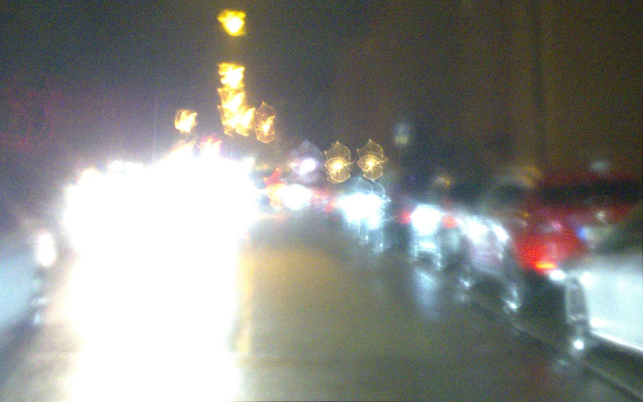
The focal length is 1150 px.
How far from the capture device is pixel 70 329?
11240 mm

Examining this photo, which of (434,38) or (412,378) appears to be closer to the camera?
(412,378)

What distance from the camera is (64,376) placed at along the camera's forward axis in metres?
8.86

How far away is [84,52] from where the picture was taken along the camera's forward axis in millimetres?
52301

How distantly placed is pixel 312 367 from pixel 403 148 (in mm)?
29736

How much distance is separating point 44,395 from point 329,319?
520cm

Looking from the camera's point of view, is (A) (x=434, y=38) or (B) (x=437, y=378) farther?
(A) (x=434, y=38)

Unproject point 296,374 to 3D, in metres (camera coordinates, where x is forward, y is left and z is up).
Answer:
(8.91, 0.18, -1.37)

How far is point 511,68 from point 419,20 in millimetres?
27230

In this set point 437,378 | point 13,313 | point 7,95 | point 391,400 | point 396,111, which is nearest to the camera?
point 391,400

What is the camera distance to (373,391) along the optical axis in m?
8.35

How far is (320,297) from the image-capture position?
15.1 metres

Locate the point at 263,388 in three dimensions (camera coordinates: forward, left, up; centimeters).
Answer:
(840, 41, -140)

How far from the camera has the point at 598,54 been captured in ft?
137

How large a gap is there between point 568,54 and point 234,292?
29440mm

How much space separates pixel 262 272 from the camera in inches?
716

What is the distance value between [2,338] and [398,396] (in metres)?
3.27

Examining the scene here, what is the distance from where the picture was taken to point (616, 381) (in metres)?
8.85

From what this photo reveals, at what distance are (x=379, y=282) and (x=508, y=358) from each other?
23.0ft

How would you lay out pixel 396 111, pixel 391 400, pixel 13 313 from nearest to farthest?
1. pixel 391 400
2. pixel 13 313
3. pixel 396 111

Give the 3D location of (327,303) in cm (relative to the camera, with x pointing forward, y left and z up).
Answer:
(1417, -10, -130)

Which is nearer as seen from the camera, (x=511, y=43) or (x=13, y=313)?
(x=13, y=313)

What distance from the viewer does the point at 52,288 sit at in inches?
436
